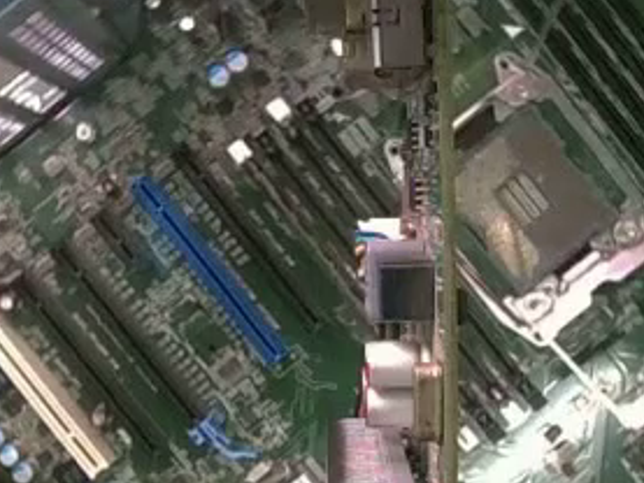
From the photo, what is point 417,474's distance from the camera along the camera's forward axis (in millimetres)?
129

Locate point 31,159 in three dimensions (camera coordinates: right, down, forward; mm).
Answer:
(-117, -33, 370)

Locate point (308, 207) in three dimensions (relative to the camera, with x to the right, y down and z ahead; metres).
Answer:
(-0.005, -0.013, 0.365)

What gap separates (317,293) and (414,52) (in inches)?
9.77

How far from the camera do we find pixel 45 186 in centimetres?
36.9

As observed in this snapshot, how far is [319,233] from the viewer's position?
36.4 centimetres

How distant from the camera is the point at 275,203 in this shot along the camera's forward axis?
1.199ft

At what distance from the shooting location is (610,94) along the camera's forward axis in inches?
14.35

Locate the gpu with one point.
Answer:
(442, 275)

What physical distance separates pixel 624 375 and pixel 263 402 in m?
0.145

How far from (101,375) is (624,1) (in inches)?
9.94

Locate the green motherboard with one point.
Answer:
(291, 368)

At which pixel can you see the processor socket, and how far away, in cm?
(552, 193), 36.3 cm

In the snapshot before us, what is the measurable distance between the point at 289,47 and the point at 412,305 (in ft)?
0.826

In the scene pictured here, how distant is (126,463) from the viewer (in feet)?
1.206

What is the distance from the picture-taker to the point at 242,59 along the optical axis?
35.8cm

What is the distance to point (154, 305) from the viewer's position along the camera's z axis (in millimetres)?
368
